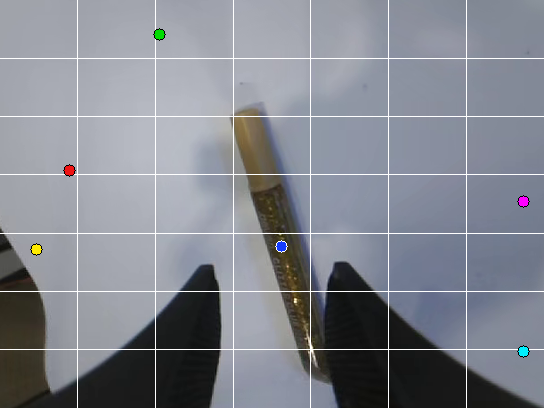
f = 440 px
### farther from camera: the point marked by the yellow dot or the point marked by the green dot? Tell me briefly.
The point marked by the yellow dot, I'd say.

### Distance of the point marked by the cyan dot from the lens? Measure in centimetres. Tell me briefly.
20.7 centimetres, roughly.

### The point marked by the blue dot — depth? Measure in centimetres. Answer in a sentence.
It's roughly 18.2 centimetres from the lens.

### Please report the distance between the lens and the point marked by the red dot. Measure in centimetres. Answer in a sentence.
The depth is 18.6 centimetres.

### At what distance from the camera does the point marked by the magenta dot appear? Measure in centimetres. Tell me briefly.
Roughly 18.6 centimetres from the viewpoint.

